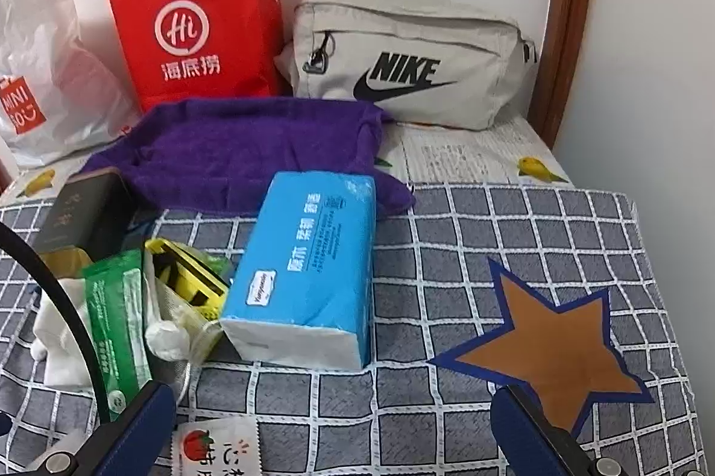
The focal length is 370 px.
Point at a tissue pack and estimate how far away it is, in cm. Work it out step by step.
Location: (308, 272)
Edges: (237, 267), (371, 273)
Size in the image = √((371 - 237)² + (273 - 267)²) = 134 px
Physical size ≈ 9.1 cm
Depth = focal length · physical size / size in the image = 370 · 9.1 / 134 = 25.1 cm
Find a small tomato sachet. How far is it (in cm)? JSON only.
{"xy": [218, 464], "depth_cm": 21.0}
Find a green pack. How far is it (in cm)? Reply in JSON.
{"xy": [119, 326], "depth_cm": 22.6}
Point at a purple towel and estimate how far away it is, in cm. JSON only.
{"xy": [254, 151], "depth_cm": 43.4}
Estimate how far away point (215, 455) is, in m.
0.21
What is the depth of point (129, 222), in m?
0.36
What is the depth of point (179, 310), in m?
0.24
